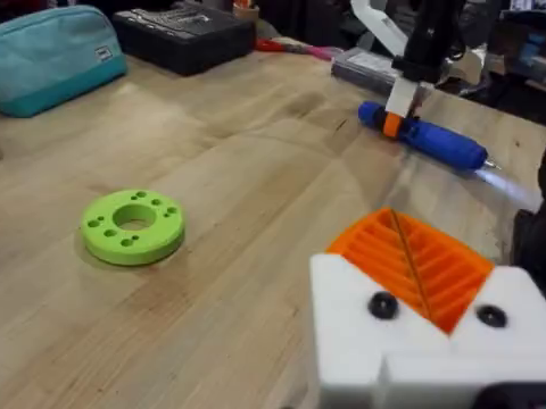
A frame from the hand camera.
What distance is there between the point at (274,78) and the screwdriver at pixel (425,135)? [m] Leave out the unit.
0.306

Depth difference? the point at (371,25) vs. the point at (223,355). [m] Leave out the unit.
0.296

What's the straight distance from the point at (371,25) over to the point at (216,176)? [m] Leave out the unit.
0.333

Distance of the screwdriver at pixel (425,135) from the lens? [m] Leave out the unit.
0.610

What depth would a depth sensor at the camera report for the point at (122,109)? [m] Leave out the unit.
0.581

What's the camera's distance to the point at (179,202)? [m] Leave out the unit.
0.443

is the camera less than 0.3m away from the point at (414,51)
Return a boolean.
False

